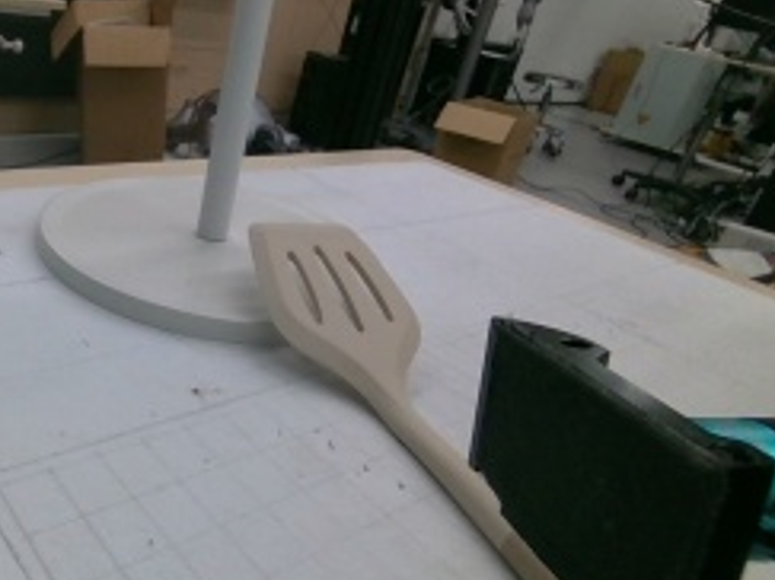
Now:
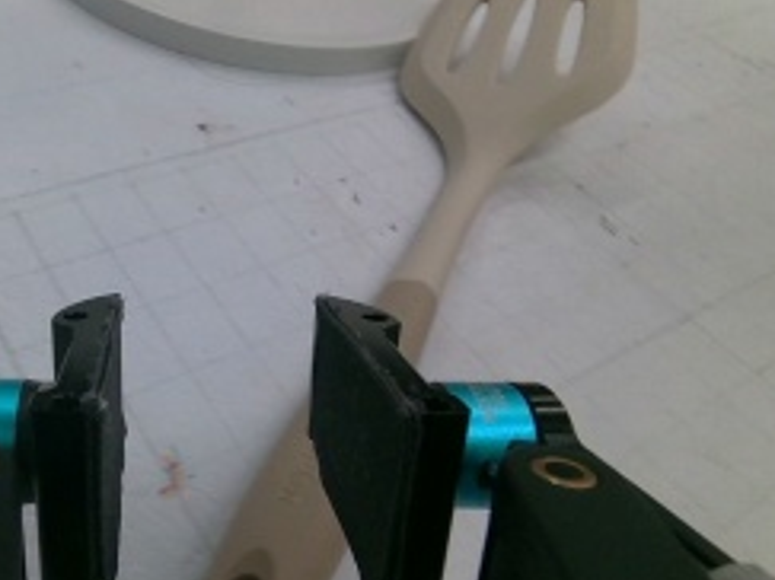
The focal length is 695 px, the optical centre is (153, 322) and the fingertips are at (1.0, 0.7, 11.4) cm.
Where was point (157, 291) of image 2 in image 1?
[180, 533]
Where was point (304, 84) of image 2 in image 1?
[271, 352]
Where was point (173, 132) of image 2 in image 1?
[172, 396]
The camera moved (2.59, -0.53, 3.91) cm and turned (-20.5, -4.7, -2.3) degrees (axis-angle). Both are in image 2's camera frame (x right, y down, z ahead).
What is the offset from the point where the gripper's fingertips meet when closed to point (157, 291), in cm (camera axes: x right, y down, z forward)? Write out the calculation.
In image 1: (180, 533)
Lens distortion: small
Without the rotation = (180, 533) rotated by (20.5, 4.7, 2.3) degrees = (232, 281)
Disparity in x = 232 - 157 = 75 px
Pixels from centre = 232 - 153 = 79 px
Depth = (focal length * move right - pixels from centre * move ahead) / disparity = (695 * 2.59 - 79 * 3.91) / 75 = (1800.05 - 308.89) / 75 = 1491.16 / 75 = 19.9 cm
Right of the camera = (x - centre x) * depth / focal length = (157 - 153) * 19.9 / 695 = 0.1 cm
Down from the camera = (y - centre y) * depth / focal length = (291 - 322) * 19.9 / 695 = -0.9 cm
From the fingertips = (right, down, depth) - fingertips = (0.1, -0.9, 19.9) - (1.0, 0.7, 11.4) = (-0.9, -1.6, 8.5) cm
Between the fingers? no
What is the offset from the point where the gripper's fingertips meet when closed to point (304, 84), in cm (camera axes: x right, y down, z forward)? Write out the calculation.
In image 1: (271, 352)
Lens distortion: small
Without the rotation = (271, 352) rotated by (20.5, 4.7, 2.3) degrees = (343, 100)
Disparity in x = 343 - 304 = 39 px
Pixels from centre = 343 - 153 = 190 px
Depth = (focal length * move right - pixels from centre * move ahead) / disparity = (695 * 2.59 - 190 * 3.91) / 39 = (1800.05 - 742.9) / 39 = 1057.15 / 39 = 27.1 cm
Right of the camera = (x - centre x) * depth / focal length = (304 - 153) * 27.1 / 695 = 5.9 cm
Down from the camera = (y - centre y) * depth / focal length = (84 - 322) * 27.1 / 695 = -9.3 cm
From the fingertips = (right, down, depth) - fingertips = (5.9, -9.3, 27.1) - (1.0, 0.7, 11.4) = (4.9, -10.0, 15.7) cm
Between the fingers? no
